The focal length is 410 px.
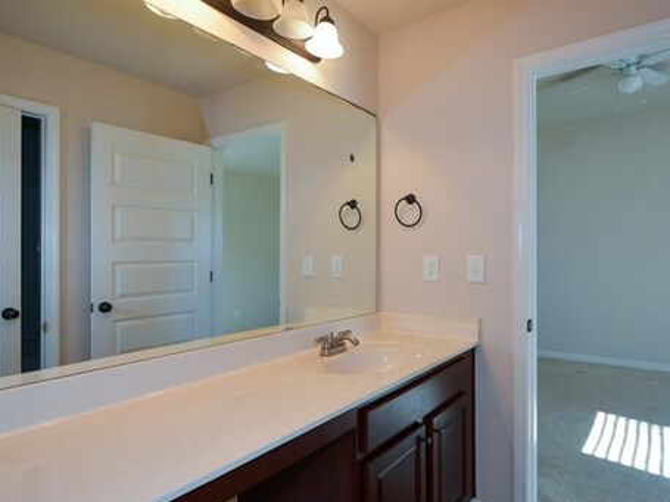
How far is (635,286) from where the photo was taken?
4010 millimetres

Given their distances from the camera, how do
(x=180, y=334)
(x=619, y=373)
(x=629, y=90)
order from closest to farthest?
(x=180, y=334) < (x=629, y=90) < (x=619, y=373)

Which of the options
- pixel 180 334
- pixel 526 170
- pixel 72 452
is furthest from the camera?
pixel 526 170

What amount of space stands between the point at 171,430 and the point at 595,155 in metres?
4.82

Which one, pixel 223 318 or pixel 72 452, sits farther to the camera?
pixel 223 318

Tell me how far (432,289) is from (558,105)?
290 centimetres

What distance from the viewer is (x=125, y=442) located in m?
0.97

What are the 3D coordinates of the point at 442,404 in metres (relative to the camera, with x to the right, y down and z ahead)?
(0.44, 0.62, 1.61)

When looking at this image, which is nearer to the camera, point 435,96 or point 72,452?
point 72,452

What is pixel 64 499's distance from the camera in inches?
29.9

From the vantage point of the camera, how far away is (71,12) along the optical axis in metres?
1.22

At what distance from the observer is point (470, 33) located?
191 centimetres

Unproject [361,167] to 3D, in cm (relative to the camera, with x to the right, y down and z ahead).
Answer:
(15, -45, 221)

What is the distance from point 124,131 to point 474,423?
184cm

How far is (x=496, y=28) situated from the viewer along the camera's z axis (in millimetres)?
1829

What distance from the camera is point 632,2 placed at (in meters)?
1.50

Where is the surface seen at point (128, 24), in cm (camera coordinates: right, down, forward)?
(-62, -69, 133)

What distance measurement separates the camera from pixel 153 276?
1408 millimetres

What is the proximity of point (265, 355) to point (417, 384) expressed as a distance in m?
0.59

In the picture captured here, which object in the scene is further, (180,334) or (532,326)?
(532,326)

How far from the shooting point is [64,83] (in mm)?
1202

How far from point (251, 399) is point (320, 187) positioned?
1146 millimetres

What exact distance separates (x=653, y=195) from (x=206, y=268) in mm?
4478
